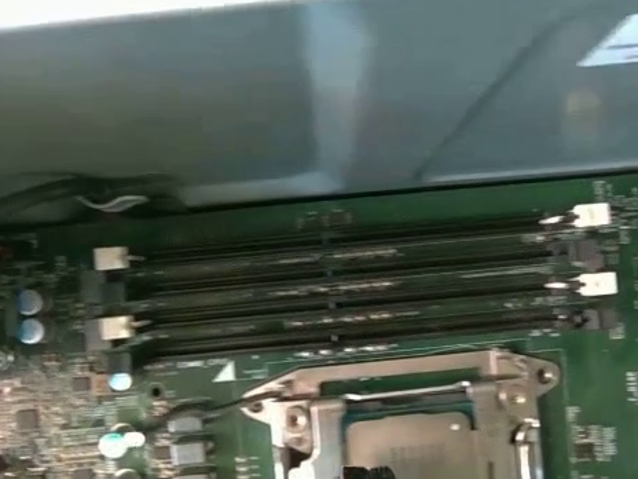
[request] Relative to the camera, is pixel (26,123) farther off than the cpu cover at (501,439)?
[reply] no
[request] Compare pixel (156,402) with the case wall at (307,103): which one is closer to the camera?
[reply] case wall at (307,103)
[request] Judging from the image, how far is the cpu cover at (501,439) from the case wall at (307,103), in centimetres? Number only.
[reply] 12.5
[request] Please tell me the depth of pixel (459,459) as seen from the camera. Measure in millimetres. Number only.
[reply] 163
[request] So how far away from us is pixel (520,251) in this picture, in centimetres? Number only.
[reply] 17.2
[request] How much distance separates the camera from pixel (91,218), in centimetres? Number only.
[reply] 17.6
